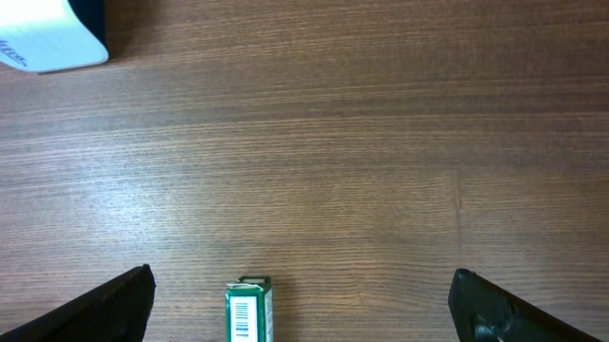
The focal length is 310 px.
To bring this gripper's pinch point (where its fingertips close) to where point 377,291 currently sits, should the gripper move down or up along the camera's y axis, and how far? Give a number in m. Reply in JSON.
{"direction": "down", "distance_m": 0.055}

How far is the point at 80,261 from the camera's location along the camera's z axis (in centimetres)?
24.7

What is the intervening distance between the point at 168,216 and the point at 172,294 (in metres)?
0.061

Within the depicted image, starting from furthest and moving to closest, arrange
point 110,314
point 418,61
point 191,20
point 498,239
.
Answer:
point 191,20, point 418,61, point 498,239, point 110,314

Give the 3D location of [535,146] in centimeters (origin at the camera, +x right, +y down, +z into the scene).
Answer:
(17.8, -1.8, 23.2)

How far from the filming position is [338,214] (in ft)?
0.777

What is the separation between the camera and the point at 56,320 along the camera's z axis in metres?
0.061

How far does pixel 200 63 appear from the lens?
0.262 meters

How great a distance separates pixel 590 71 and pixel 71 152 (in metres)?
0.425

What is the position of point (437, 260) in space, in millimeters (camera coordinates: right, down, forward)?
(100, 67, 227)

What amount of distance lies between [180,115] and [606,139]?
33.2 cm

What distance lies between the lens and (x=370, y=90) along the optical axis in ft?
0.813

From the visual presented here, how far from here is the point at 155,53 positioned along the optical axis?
0.267 meters

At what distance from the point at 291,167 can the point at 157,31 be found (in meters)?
0.171

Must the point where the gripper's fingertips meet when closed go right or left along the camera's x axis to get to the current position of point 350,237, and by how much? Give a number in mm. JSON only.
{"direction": "right", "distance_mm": 38}

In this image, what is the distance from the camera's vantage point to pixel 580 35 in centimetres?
24.1

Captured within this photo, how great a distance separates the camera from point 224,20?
0.872 ft

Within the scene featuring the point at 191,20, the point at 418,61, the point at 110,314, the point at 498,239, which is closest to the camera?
the point at 110,314

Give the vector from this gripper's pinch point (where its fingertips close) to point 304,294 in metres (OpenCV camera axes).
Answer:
(0.003, 0.058, 0.136)

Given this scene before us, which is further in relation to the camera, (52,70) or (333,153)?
(52,70)

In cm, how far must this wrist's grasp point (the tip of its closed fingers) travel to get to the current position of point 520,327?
5.5

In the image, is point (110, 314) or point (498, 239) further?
point (498, 239)

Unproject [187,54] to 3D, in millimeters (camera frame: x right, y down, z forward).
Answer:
(-98, -100, 264)

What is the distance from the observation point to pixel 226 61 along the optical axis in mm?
261

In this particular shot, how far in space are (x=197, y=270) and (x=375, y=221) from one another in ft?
0.467

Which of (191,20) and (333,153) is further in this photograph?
(191,20)
